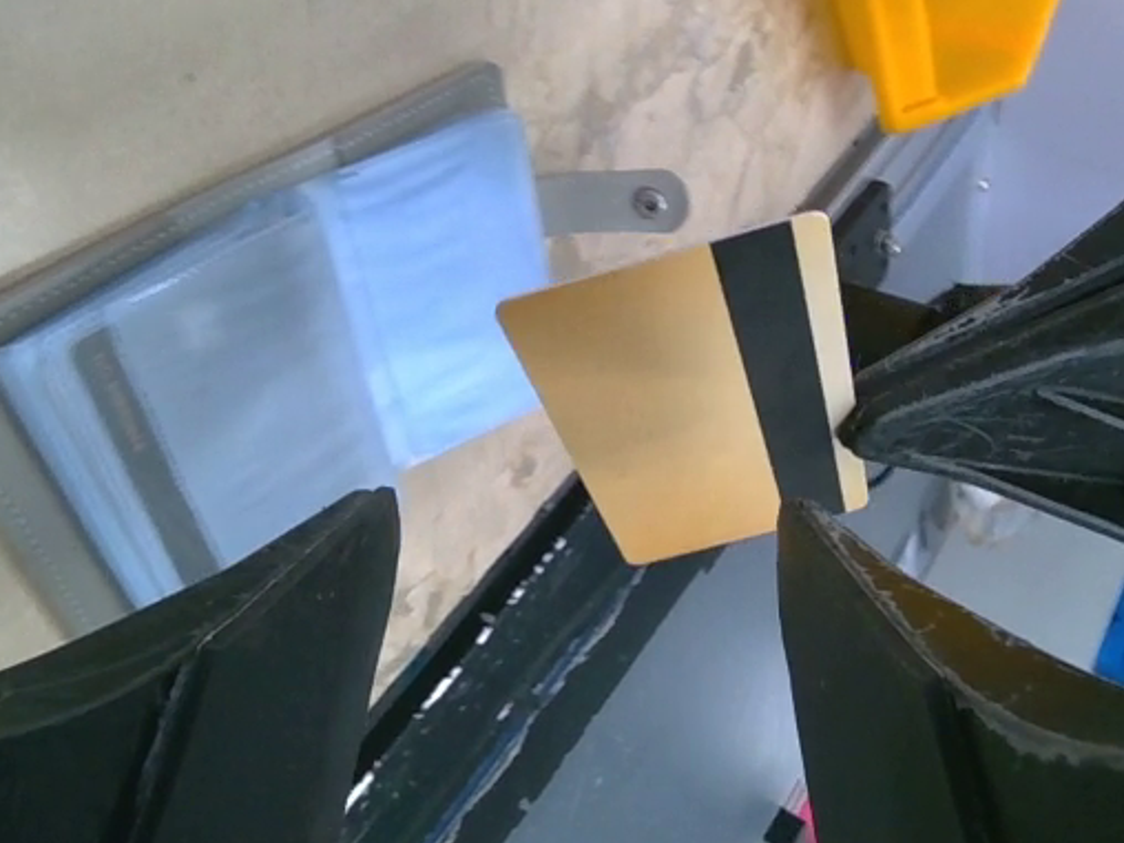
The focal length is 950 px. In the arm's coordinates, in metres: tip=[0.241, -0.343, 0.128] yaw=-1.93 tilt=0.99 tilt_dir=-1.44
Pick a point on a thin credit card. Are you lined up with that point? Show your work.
Thin credit card: at (680, 350)
Where the gripper would land if lowered vertically: (194, 341)
Gap right in the image ≈ 0.026 m
Gap up in the image ≈ 0.018 m
Image right, in the arm's axes = (cos(yaw), sin(yaw)) = (cos(-1.93), sin(-1.93)) = (-0.352, -0.936)
Image up, in the arm's axes = (-sin(yaw), cos(yaw)) = (0.936, -0.352)
Move = gap right × image right + gap up × image up = 0.026 × (-0.352, -0.936) + 0.018 × (0.936, -0.352) = (0.008, -0.031) m
Target = tip + move = (0.241, -0.343) + (0.008, -0.031) = (0.249, -0.374) m
Distance to move = √(0.008² + (-0.031)²) = 0.032 m
Lined up (within 0.02 m)? 0.032 ≥ 0.02, so no
